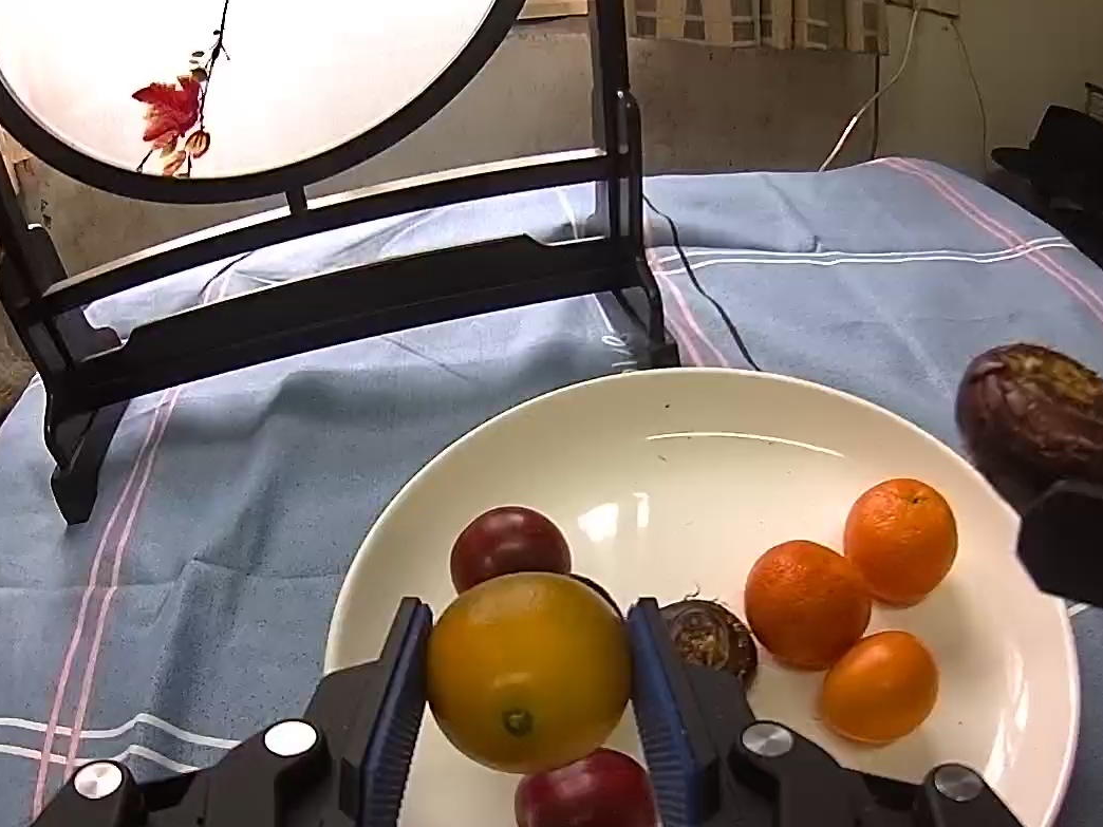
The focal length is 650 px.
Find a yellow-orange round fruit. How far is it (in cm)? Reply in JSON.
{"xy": [528, 672], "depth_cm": 9.6}
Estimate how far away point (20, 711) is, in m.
0.21
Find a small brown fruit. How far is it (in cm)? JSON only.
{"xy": [711, 635], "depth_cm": 19.1}
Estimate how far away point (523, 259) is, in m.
0.35
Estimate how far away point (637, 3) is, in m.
0.71
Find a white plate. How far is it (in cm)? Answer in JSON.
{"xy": [706, 439], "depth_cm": 28.2}
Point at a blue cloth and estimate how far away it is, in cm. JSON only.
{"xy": [199, 524], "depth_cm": 28.5}
